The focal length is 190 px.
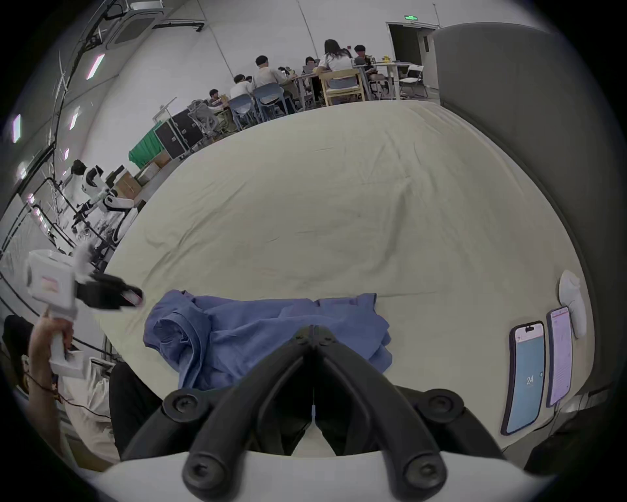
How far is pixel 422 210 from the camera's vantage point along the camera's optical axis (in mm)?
303

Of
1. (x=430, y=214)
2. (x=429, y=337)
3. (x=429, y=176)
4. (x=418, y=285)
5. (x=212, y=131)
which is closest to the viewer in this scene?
(x=429, y=337)

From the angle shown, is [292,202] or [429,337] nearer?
[429,337]

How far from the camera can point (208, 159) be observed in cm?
92.9

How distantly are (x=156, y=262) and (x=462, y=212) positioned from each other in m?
0.788

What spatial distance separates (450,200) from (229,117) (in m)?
4.300

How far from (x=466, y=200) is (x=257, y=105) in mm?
3497

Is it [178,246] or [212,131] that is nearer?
[178,246]

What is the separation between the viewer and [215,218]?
0.467 m

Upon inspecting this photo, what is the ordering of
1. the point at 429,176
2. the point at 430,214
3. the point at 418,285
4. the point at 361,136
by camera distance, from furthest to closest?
1. the point at 361,136
2. the point at 429,176
3. the point at 430,214
4. the point at 418,285

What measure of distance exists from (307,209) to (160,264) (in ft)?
1.510

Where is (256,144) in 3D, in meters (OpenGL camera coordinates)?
(-0.273, 0.518, -0.779)

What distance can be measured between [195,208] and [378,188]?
0.577m

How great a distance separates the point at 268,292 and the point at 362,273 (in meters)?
0.150

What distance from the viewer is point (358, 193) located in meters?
0.371

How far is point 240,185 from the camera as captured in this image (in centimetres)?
54.0

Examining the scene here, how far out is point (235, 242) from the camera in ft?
1.261

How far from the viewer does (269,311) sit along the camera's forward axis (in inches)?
8.96

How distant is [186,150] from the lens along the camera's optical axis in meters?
3.860

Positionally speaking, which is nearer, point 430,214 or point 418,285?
point 418,285

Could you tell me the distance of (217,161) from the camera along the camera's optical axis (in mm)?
819

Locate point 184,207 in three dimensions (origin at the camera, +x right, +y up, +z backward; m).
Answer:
(-0.496, 0.171, -0.597)

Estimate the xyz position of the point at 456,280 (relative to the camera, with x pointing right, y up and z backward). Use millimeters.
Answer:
(208, -42, -218)
